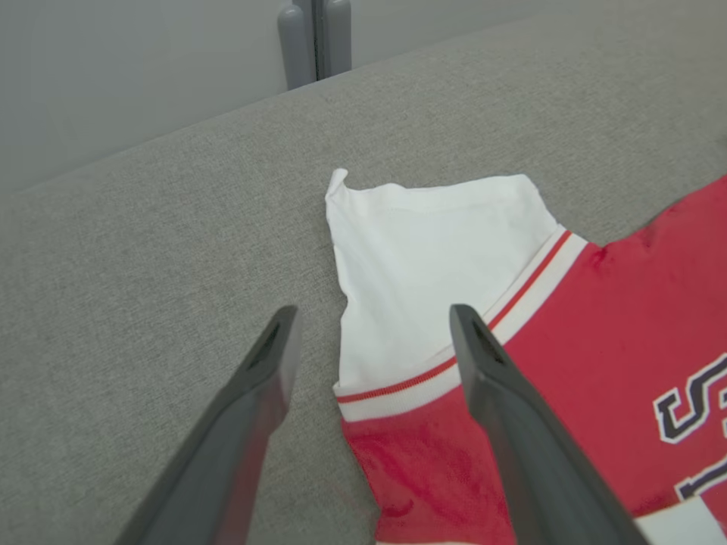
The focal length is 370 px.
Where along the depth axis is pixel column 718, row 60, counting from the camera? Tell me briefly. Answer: 31.2 cm or so.
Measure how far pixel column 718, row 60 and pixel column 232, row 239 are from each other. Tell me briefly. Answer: Best guess: 44.7 cm.
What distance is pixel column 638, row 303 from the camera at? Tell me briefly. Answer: The camera is 19.0 cm from pixel column 638, row 303.
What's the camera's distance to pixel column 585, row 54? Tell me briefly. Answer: I'd estimate 30.4 cm.
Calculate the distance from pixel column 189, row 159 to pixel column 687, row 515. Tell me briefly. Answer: Close to 33.0 cm.
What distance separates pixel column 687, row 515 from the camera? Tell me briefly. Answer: Close to 14.3 cm.
